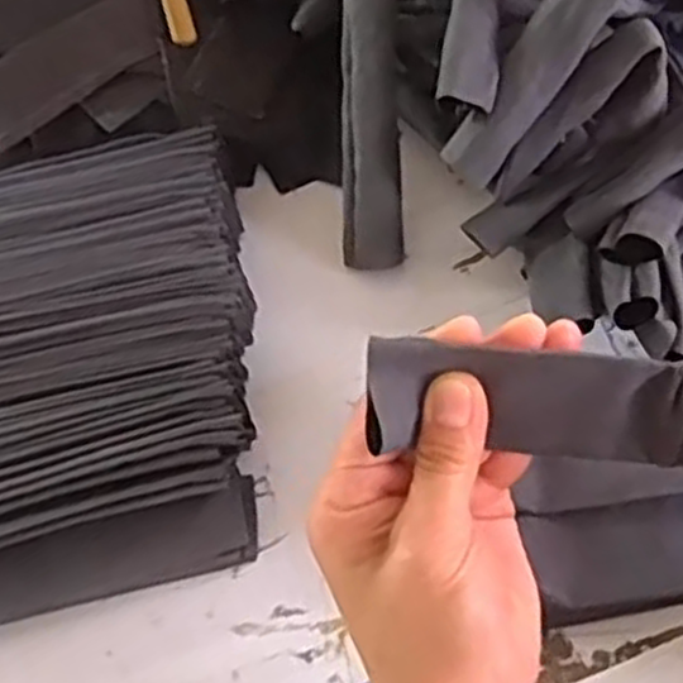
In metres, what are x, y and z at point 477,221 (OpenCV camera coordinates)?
(0.073, -0.064, 0.499)

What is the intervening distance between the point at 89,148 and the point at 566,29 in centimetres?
29.8

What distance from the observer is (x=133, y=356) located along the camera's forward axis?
0.494 m

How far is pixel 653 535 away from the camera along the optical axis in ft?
1.412

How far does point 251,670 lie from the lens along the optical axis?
46.2 centimetres

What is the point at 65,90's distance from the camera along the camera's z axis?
58.3 cm

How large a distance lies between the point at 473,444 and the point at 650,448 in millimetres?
63

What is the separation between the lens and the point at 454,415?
1.067 feet

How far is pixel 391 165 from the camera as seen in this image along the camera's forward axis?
52.0cm

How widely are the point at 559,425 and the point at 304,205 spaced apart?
0.293 meters

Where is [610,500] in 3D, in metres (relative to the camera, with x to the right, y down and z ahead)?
(0.124, 0.072, 0.436)

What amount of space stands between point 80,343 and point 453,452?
246 millimetres

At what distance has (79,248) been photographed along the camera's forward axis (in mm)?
533

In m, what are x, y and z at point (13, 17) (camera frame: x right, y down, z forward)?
(-0.204, -0.205, 0.601)

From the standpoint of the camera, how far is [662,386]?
1.033 feet

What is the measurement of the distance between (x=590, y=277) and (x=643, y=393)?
14.7 centimetres

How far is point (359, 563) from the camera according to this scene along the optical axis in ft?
1.082

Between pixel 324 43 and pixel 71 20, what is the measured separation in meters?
0.163
